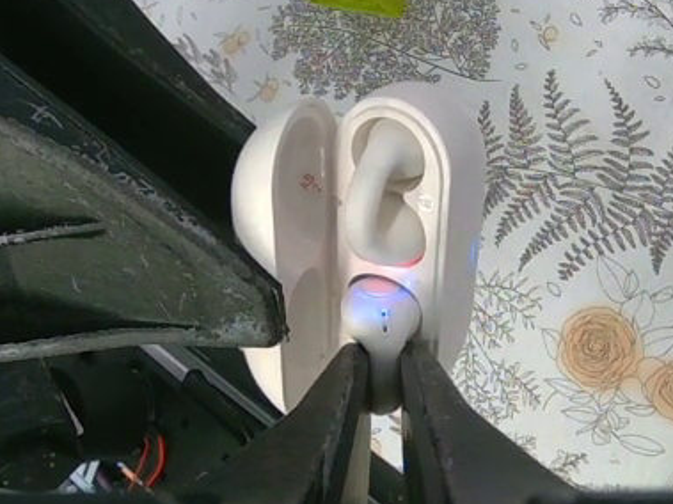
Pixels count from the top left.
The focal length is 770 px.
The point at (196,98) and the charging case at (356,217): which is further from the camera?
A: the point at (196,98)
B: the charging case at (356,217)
A
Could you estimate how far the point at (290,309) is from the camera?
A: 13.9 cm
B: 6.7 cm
A
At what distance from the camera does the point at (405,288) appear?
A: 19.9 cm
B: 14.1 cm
B
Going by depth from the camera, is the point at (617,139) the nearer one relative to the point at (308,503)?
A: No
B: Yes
A
